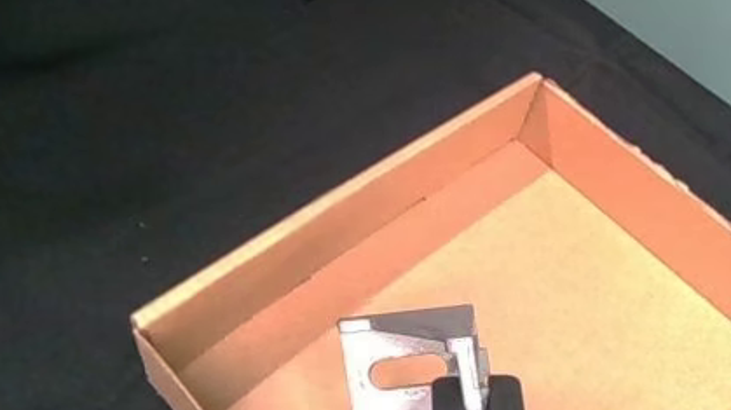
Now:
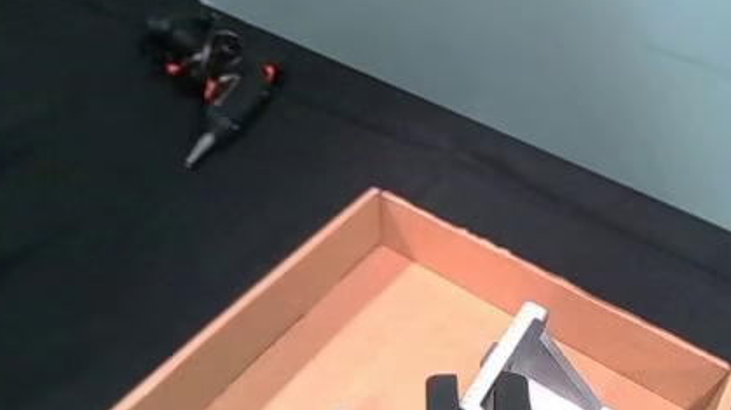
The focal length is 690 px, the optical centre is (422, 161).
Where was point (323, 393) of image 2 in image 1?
[442, 293]
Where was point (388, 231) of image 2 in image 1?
[532, 126]
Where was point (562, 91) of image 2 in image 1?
[674, 24]
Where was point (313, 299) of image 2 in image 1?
[439, 182]
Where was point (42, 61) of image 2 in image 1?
out of view
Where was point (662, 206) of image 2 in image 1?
out of view
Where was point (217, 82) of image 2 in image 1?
out of view
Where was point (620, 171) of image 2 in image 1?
hidden
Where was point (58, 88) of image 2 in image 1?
out of view
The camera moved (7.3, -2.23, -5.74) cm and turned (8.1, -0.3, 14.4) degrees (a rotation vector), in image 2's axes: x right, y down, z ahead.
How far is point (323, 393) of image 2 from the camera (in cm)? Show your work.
Match in image 1: (442, 293)
Lens distortion: small
With the camera's turn undone = (442, 293) rotated by (-8.1, 0.3, -14.4) degrees = (492, 387)
Shift in x = 492 - 323 = 169 px
Pixels from centre = 492 - 422 = 70 px
Depth = (focal length * move right - pixels from centre * move ahead) / shift = (690 * 7.3 - 70 * (-5.74)) / 169 = (5037 - (-401.8)) / 169 = 5438.8 / 169 = 32.2 cm
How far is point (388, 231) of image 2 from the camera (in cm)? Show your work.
Match in image 1: (532, 126)
Lens distortion: small
With the camera's turn undone = (532, 126) rotated by (-8.1, 0.3, -14.4) degrees = (536, 196)
Shift in x = 536 - 388 = 148 px
Pixels from centre = 536 - 422 = 114 px
Depth = (focal length * move right - pixels from centre * move ahead) / shift = (690 * 7.3 - 114 * (-5.74)) / 148 = (5037 - (-654.36)) / 148 = 5691.36 / 148 = 38.5 cm
